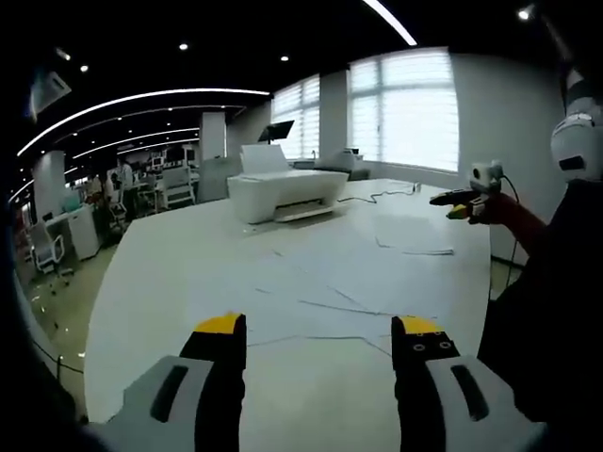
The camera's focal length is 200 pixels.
Operator: Tell me the distance between the camera and the spot at (145, 191). (Unit: feet) Just the number.
Robot: 9.7
Operator: For the log: distance between the spot at (374, 124) and the spot at (145, 191)? (Unit: feet) Just the number.
Robot: 14.7
Operator: Please tell me whether the spot at (217, 130) or the spot at (439, 226) is farther from the camera.
Robot: spot at (217, 130)
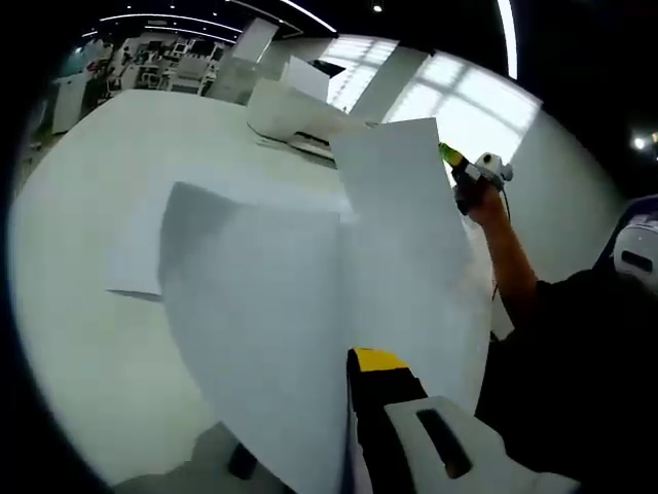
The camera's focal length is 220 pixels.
Operator: Tell me the distance between the camera and the spot at (339, 193). (Unit: feet) Just the number.
Robot: 1.4
Operator: For the log: distance between the spot at (281, 411) and the spot at (339, 193)? (Unit: feet) Just the number.
Robot: 1.2
Operator: Please tell me whether the spot at (302, 117) or the spot at (281, 411) is farther from the camera.
Robot: spot at (302, 117)
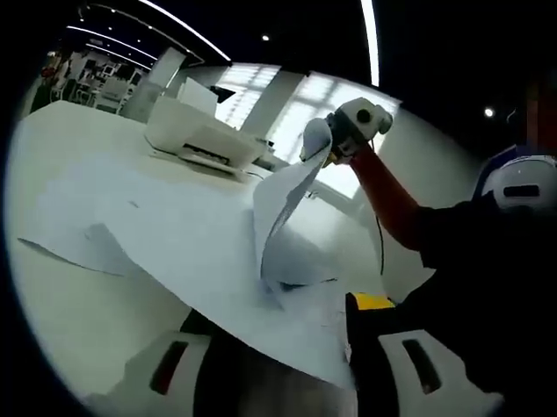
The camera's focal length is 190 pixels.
Operator: Tell me the distance between the camera and the spot at (386, 162). (Unit: feet) Just the number.
Robot: 7.2
Operator: For the log: distance between the spot at (401, 153) and the spot at (387, 121)? (Unit: feet) Just the number.
Robot: 8.0
Operator: Please tell me whether the spot at (310, 223) or the spot at (387, 121) is farther from the camera.
Robot: spot at (310, 223)
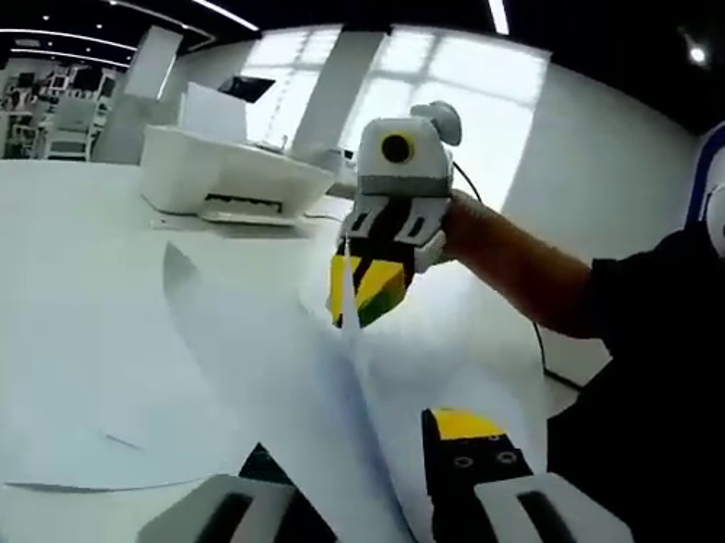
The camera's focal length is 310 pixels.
Operator: Tell me the distance between the camera and the spot at (481, 145). (Unit: feet) Just the number.
Robot: 7.8
Operator: For the log: distance between the spot at (228, 372) and the spot at (616, 230)? (Unit: feet) Just the number.
Robot: 9.0
Operator: Please tell me whether the spot at (477, 89) or the spot at (298, 286) is farther from the camera.
Robot: spot at (477, 89)
